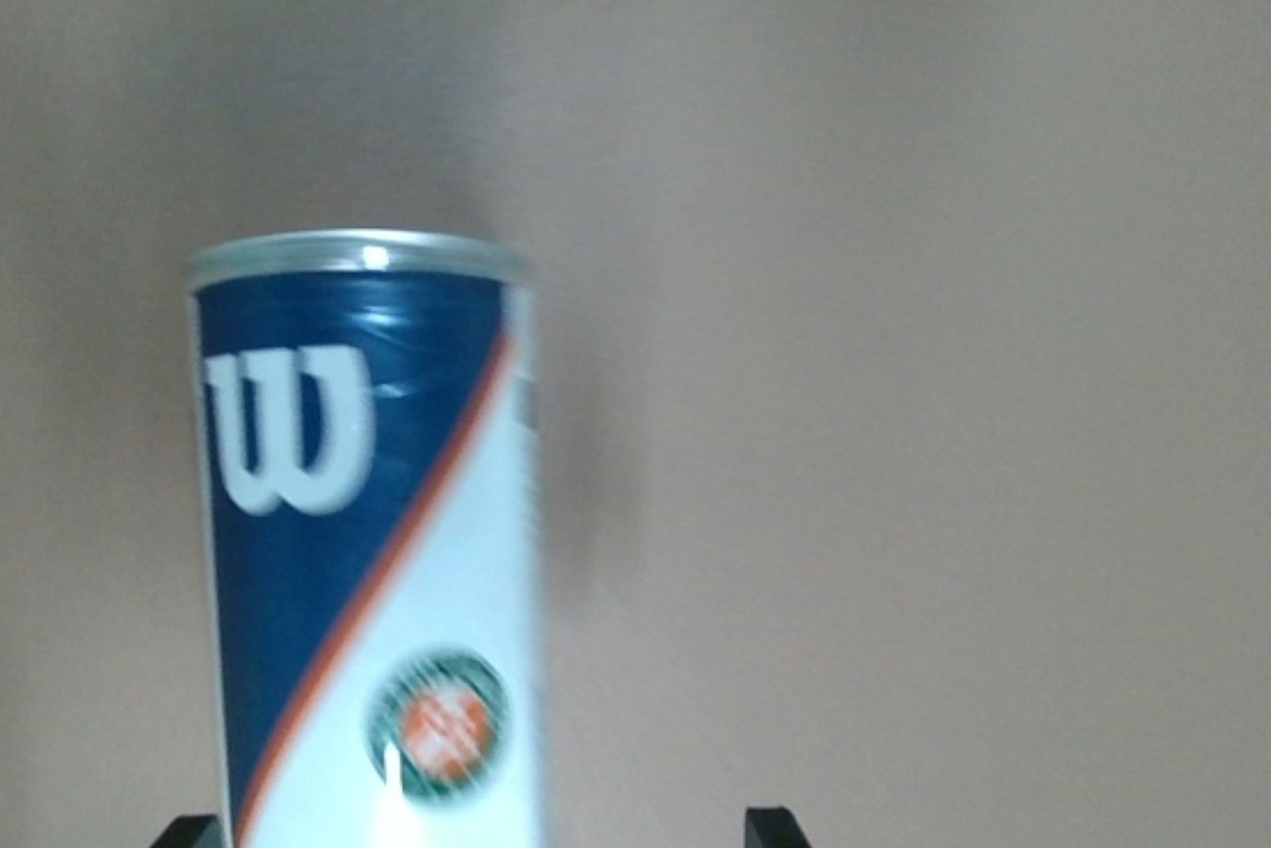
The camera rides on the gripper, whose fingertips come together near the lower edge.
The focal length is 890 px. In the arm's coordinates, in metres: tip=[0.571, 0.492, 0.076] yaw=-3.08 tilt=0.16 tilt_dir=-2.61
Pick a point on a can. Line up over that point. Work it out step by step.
Can: at (360, 353)
Going straight down, the gripper lands at: (486, 828)
Offset right in the picture ≈ -0.020 m
Offset up in the picture ≈ 0.083 m
Picture right, in the arm's axes = (cos(yaw), sin(yaw)) = (cos(-3.08), sin(-3.08)) = (-0.998, -0.062)
Picture up, in the arm's axes = (-sin(yaw), cos(yaw)) = (0.062, -0.998)
Move = offset right × picture right + offset up × picture up = -0.020 × (-0.998, -0.062) + 0.083 × (0.062, -0.998) = (0.025, -0.082) m
Target = tip + move = (0.571, 0.492) + (0.025, -0.082) = (0.596, 0.410) m
Distance to move = √(0.025² + (-0.082)²) = 0.086 m
Lined up already (within 0.02 m)? 0.086 ≥ 0.02, so no
